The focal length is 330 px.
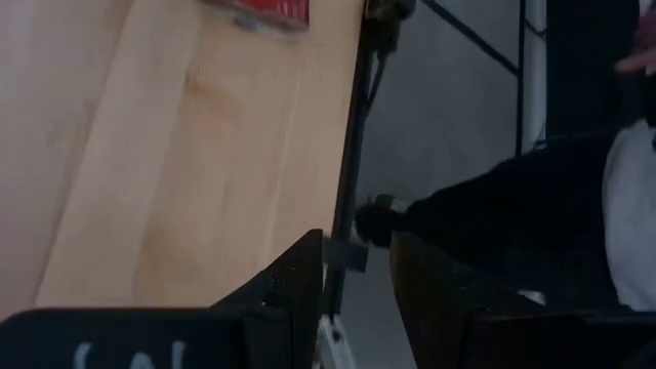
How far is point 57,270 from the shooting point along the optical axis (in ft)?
0.659

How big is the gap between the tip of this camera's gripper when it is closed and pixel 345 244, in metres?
0.212

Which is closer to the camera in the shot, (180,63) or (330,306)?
(180,63)

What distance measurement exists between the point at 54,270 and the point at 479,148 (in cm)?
199.5

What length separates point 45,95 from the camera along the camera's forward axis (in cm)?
20.5

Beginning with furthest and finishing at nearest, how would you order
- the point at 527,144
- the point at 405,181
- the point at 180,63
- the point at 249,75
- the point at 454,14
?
1. the point at 527,144
2. the point at 454,14
3. the point at 405,181
4. the point at 249,75
5. the point at 180,63

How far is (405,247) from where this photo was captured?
90 millimetres

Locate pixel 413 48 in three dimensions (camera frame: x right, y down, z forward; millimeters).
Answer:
(419, -700, 1662)

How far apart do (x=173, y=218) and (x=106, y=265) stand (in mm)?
50

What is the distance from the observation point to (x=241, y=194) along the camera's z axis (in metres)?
0.269

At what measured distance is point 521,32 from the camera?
230.3 centimetres

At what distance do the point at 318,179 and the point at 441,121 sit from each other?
157.0 cm

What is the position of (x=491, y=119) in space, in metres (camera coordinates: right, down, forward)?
(0.973, -0.413, 1.994)

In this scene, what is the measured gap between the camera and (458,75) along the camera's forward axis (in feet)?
6.067

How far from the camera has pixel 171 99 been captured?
0.246 metres

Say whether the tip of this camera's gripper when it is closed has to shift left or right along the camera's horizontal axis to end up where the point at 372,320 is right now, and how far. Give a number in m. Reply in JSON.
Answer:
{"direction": "right", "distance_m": 0.155}

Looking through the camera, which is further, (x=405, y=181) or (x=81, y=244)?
(x=405, y=181)

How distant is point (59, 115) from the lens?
0.682ft

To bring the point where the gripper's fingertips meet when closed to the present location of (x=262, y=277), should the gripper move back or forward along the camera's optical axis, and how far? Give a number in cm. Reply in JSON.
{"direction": "back", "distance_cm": 3.9}

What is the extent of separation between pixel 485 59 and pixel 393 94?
882mm

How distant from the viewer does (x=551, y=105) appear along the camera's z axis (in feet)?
7.475

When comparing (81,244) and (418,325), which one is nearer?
(418,325)

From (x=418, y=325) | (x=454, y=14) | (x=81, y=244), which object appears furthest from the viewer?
(x=454, y=14)

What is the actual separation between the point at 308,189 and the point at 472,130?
179.7 cm

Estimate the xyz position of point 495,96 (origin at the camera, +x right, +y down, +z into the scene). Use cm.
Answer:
(102.2, -56.2, 203.8)

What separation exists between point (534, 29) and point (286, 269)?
300.9 centimetres

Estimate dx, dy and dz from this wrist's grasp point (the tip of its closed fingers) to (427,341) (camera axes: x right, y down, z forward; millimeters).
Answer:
(13, 17, -32)
